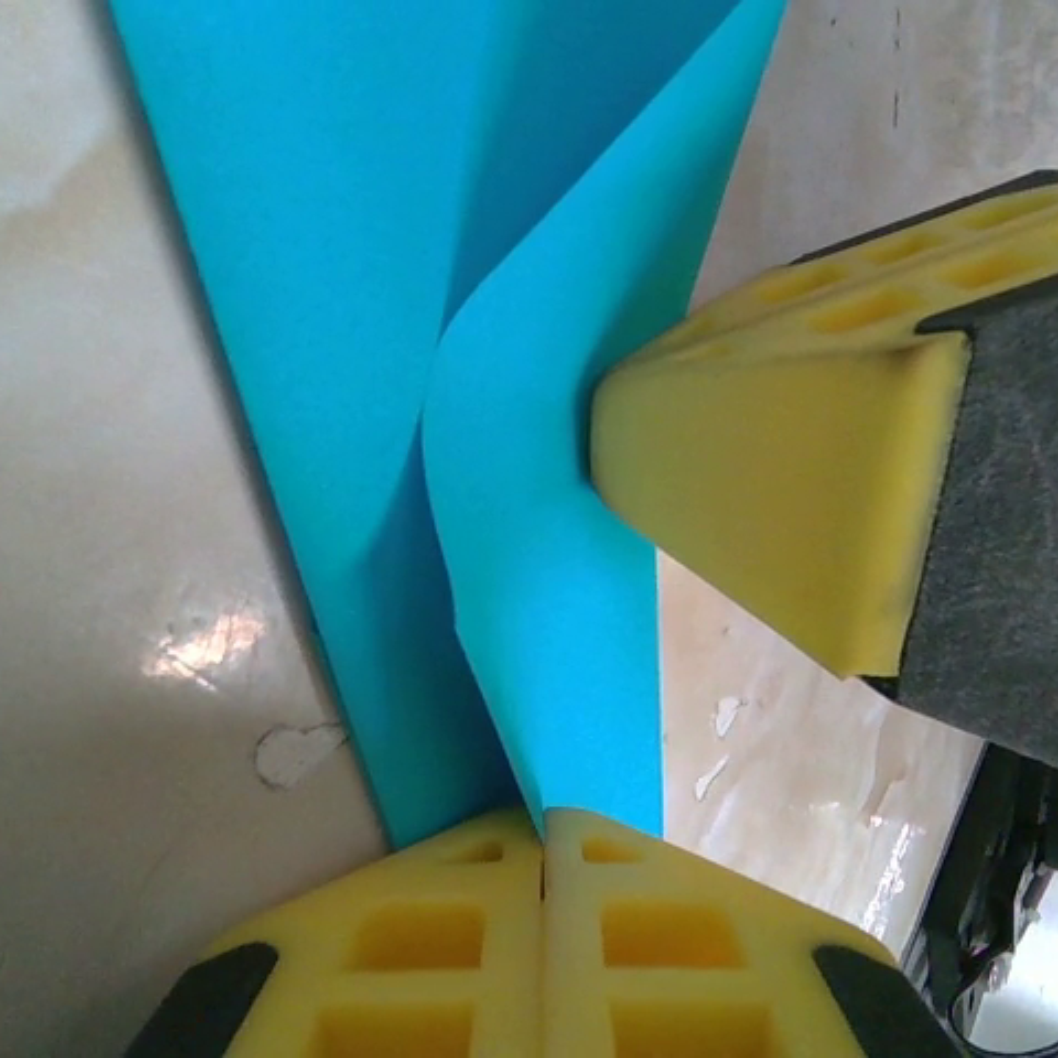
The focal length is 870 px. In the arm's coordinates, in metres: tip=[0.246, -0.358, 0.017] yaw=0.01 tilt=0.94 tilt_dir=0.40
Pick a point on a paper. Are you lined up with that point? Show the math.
Paper: pixel (448, 203)
Spot straight below the gripper: (498, 835)
Offset right in the image ≈ -0.012 m
Offset up in the image ≈ 0.065 m
Image right, in the arm's axes = (cos(yaw), sin(yaw)) = (cos(0.01), sin(0.01)) = (1.000, 0.010)
Image up, in the arm's axes = (-sin(yaw), cos(yaw)) = (-0.010, 1.000)
Move = offset right × image right + offset up × image up = -0.012 × (1.000, 0.010) + 0.065 × (-0.010, 1.000) = (-0.013, 0.065) m
Goal = tip + move = (0.246, -0.358) + (-0.013, 0.065) = (0.233, -0.293) m
Length of the move = √((-0.013)² + 0.065²) = 0.066 m
Lined up (within 0.02 m)? 0.066 ≥ 0.02, so no
